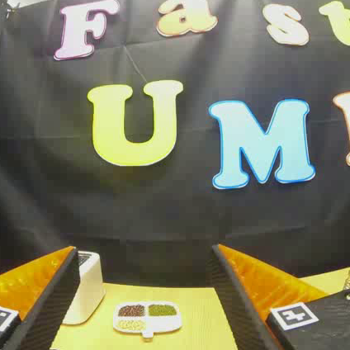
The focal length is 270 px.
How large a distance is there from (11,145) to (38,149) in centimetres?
11.9

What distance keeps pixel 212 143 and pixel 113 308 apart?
613mm

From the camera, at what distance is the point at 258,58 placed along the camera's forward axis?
2.795 ft

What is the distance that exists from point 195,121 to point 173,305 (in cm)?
61.9

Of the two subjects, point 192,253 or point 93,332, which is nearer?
point 93,332

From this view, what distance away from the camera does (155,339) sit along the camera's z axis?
1.530 feet

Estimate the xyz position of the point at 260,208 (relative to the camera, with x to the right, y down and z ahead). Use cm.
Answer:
(27.0, 12.5, 82.2)

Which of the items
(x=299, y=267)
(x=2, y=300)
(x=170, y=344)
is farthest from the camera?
(x=299, y=267)

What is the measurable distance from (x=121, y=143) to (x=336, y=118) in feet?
2.50

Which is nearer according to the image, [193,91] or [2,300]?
[2,300]

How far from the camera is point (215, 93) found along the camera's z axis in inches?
33.34

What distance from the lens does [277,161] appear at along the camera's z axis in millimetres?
839

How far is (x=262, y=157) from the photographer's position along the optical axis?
0.83m

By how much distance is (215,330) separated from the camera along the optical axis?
0.50m

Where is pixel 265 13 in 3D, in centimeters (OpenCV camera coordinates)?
(39.1, -73.2, 86.5)

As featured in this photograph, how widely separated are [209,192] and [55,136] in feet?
1.80

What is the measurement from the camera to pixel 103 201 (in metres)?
0.82

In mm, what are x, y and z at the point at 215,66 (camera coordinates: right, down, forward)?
(145, -421, 852)

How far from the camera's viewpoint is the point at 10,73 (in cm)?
85.6

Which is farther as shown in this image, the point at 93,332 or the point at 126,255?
the point at 126,255

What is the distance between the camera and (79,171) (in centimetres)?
83.1

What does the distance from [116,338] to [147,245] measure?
0.39m

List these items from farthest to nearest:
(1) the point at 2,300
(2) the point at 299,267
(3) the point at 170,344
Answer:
(2) the point at 299,267 > (3) the point at 170,344 > (1) the point at 2,300
